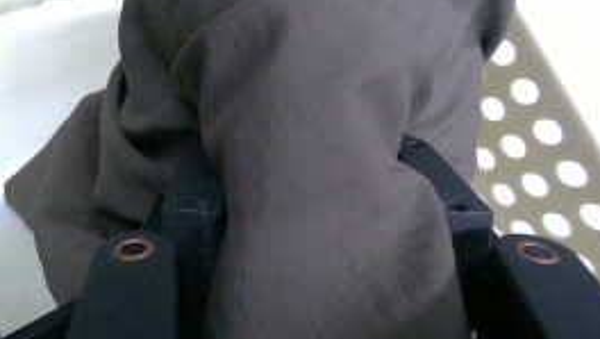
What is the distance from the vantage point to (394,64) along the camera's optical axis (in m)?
0.083

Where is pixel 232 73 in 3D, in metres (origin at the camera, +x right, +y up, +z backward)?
(-0.011, 0.016, -0.081)

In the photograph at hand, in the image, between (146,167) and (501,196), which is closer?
(146,167)

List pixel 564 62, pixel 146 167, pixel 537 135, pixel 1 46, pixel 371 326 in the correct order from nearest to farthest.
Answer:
pixel 371 326, pixel 146 167, pixel 537 135, pixel 1 46, pixel 564 62

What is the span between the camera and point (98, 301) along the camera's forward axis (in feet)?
0.199

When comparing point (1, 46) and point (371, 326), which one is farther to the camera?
point (1, 46)

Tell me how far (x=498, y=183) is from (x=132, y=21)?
0.488 feet

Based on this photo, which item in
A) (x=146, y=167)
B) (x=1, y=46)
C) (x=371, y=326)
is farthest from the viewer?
(x=1, y=46)

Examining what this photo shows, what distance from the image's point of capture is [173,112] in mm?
102

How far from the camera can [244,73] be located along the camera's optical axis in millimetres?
80

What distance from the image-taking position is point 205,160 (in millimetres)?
91

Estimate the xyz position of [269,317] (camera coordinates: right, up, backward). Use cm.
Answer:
(-0.4, -1.9, -6.6)

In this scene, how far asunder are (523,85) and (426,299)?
12.5 centimetres

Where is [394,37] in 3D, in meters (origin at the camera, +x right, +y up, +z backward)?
(0.016, 0.023, -0.085)

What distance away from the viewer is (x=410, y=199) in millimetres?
74

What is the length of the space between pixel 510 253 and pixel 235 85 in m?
0.049

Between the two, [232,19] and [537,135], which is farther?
[537,135]

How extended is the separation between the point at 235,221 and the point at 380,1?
0.155 feet

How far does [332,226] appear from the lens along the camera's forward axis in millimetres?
71

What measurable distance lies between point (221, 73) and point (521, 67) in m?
0.124

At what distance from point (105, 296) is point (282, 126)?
3.4 cm

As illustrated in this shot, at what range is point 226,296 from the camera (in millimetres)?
68

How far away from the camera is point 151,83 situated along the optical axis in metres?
0.105
